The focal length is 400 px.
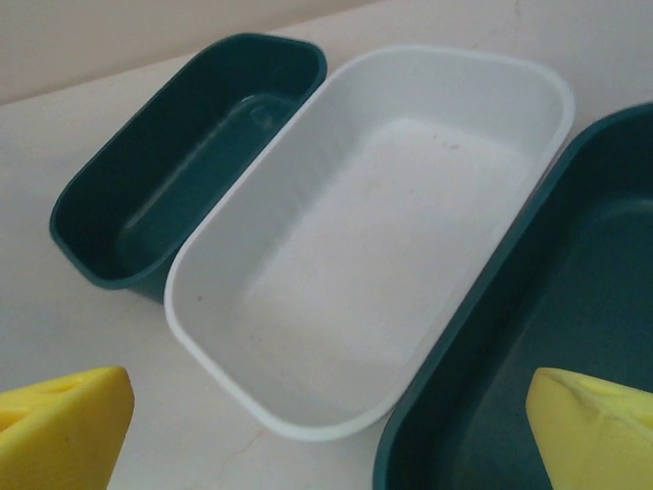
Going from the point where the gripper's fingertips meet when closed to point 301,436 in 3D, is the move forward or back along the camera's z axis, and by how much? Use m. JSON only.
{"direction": "forward", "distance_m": 0.075}

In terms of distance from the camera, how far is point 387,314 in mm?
249

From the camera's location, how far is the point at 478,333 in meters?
0.185

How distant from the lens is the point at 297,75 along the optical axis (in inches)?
13.90

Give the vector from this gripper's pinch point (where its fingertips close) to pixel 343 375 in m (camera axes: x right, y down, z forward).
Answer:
(0.010, 0.044, 0.145)

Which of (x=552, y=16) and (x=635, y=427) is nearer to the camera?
(x=635, y=427)

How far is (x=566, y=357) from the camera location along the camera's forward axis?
20.2cm

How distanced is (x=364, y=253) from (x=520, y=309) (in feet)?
0.340

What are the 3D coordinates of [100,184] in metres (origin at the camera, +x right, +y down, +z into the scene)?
(-0.199, -0.054, 0.354)

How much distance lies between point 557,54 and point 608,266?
18.6 cm

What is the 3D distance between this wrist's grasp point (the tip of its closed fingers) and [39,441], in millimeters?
56

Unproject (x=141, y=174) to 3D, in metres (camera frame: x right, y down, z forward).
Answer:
(-0.172, -0.067, 0.376)

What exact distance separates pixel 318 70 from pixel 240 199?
11.6cm

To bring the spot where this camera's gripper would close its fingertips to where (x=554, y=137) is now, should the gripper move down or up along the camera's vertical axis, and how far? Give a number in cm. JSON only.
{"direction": "up", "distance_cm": 8.7}

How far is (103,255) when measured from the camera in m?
0.344

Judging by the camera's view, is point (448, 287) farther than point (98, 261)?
No

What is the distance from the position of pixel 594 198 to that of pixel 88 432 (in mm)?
258

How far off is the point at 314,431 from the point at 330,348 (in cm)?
8.5

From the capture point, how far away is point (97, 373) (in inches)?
3.33

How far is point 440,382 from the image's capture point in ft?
0.568

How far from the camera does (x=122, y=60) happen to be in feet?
1.856

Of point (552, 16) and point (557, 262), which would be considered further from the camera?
point (552, 16)

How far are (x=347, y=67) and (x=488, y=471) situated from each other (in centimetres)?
26.2

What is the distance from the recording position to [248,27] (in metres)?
0.496

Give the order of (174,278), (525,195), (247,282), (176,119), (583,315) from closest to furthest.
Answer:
1. (525,195)
2. (583,315)
3. (174,278)
4. (247,282)
5. (176,119)

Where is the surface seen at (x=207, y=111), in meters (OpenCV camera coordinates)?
(-0.117, -0.133, 0.399)

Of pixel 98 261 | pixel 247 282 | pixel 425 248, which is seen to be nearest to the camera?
pixel 425 248
